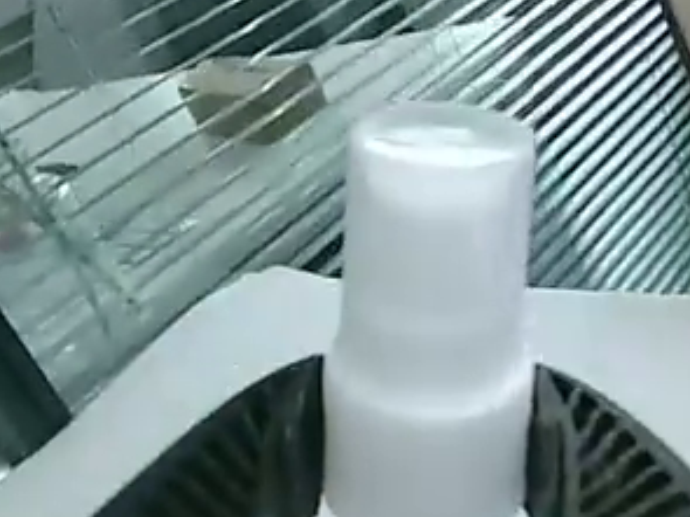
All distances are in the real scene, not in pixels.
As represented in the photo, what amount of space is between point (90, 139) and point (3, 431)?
236mm

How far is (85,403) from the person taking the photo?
828 mm

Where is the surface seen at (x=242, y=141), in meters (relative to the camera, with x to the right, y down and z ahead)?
(-0.089, -0.103, 0.944)

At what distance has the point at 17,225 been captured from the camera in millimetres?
819

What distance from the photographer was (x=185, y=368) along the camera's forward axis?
78.7 cm

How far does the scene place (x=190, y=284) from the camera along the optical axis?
90.4cm

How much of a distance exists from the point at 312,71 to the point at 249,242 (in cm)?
17.6

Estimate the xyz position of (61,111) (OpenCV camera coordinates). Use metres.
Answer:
(-0.215, -0.113, 0.846)

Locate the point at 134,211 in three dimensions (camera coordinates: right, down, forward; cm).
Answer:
(-16.9, -3.8, 88.3)

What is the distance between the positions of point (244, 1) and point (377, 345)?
2.810 feet

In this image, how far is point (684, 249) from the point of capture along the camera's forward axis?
4.380 ft

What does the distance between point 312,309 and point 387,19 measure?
1.257 ft

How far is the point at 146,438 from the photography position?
723mm

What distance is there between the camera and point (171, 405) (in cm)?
74.9

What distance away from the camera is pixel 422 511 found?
13.1 cm

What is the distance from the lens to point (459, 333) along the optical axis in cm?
12.4
